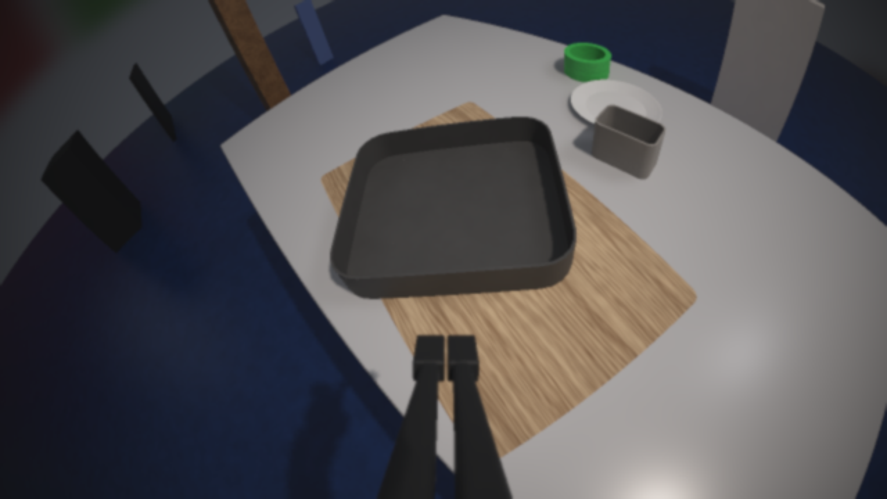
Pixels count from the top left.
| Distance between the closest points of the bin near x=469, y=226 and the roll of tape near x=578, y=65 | 23 cm |
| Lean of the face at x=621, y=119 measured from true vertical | 0 degrees |
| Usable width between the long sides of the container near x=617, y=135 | 6 cm |
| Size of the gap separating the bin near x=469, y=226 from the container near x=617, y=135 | 7 cm |
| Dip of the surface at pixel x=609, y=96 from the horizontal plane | 2 degrees |
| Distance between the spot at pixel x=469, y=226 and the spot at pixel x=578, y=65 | 43 cm |
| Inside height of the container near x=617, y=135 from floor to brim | 6 cm |
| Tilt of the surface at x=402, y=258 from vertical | 90 degrees |
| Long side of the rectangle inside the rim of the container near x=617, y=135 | 10 cm |
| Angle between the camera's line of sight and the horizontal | 53 degrees |
